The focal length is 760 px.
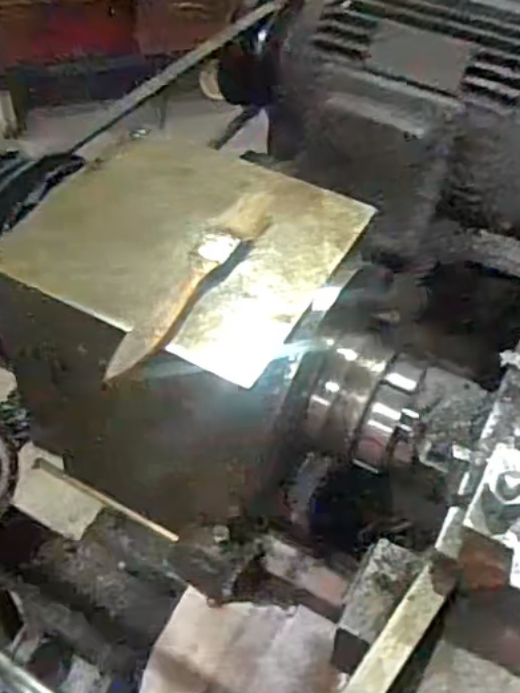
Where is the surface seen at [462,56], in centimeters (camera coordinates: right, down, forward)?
(16.3, -23.4, 61.7)

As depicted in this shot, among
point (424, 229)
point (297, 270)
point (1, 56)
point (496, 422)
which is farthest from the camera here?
point (1, 56)

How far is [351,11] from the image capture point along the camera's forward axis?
0.66 meters

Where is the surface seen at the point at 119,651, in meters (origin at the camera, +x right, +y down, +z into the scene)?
(-0.114, 0.246, 0.615)

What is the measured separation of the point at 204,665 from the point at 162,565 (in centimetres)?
8.8

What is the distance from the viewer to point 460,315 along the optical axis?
0.63 m

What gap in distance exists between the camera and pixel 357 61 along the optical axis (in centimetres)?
64.3

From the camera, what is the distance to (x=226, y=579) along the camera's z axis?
0.49m

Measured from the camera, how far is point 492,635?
43.1cm

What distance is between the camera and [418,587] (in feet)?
1.40

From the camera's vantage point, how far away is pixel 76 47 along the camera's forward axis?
2264mm

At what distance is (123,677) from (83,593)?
7.3 centimetres

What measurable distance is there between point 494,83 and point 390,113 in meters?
0.09

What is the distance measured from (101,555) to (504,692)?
338 mm

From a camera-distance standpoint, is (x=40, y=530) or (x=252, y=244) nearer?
(x=252, y=244)

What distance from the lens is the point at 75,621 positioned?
2.038 feet

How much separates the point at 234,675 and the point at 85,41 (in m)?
2.14

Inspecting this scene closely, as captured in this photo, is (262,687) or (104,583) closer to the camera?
(262,687)

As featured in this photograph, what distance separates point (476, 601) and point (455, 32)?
0.44 m

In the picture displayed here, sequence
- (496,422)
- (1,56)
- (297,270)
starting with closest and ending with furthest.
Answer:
(297,270), (496,422), (1,56)

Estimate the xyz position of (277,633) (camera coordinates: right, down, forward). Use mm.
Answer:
(12, 207, 552)

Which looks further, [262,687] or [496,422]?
[262,687]

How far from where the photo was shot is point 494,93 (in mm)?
612
